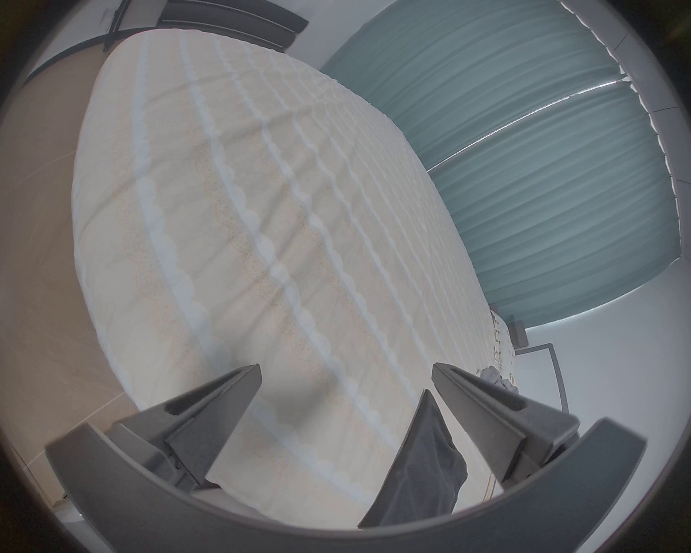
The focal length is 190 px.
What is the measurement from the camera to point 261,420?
0.110 metres

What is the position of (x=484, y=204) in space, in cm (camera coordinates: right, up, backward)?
(111.4, 57.2, -121.4)

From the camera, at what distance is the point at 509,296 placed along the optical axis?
135.8cm

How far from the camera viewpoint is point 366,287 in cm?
24.0

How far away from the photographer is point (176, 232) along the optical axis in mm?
107

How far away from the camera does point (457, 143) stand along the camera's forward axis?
113.3cm

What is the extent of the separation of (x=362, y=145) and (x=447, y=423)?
652mm

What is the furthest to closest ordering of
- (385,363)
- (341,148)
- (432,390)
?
1. (341,148)
2. (432,390)
3. (385,363)

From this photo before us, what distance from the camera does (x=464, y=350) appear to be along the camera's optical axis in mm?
462

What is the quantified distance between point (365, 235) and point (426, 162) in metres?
1.531

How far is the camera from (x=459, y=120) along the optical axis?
103.4 cm

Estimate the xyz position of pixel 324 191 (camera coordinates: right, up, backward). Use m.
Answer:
(-0.028, 0.116, -0.240)

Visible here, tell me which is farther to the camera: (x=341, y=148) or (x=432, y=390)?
(x=341, y=148)

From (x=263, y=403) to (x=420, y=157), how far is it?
70.30 inches

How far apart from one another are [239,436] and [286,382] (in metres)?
0.055

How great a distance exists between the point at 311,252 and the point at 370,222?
143 mm

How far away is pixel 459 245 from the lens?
36.09 inches

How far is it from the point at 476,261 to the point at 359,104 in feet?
4.872

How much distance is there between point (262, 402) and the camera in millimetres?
116

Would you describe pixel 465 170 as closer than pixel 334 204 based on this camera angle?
No

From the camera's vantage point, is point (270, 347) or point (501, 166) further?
point (501, 166)

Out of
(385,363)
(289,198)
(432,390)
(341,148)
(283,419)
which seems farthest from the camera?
(341,148)

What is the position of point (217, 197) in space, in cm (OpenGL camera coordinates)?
(-11.1, 6.9, -13.7)
